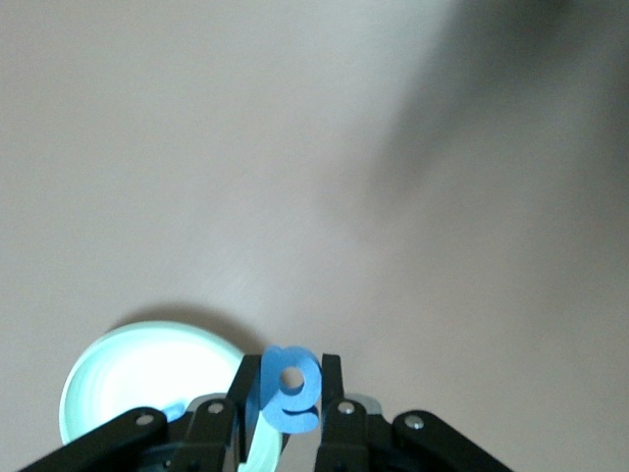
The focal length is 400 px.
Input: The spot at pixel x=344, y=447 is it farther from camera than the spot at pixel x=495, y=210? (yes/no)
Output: No
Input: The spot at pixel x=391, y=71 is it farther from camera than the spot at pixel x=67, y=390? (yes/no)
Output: No
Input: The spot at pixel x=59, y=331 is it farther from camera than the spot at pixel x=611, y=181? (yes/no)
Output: Yes
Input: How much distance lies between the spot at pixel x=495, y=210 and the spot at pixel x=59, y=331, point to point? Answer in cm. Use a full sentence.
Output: As the crow flies, the spot at pixel x=495, y=210 to the spot at pixel x=59, y=331 is 40.1cm.
